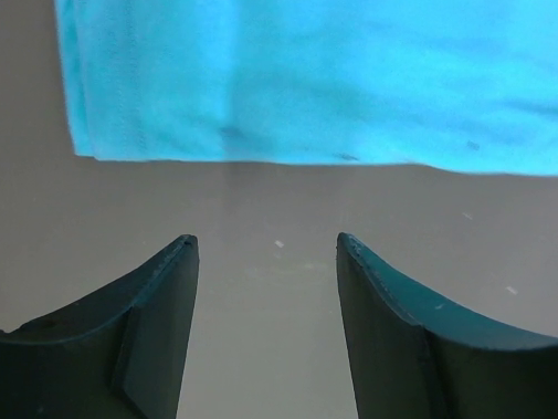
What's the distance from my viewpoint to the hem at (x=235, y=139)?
18.0 cm, roughly.
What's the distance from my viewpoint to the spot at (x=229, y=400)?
24.9 cm, roughly.
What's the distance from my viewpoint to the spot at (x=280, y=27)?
16.3 cm, roughly.
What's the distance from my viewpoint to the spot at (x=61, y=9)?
14.4 cm, roughly.
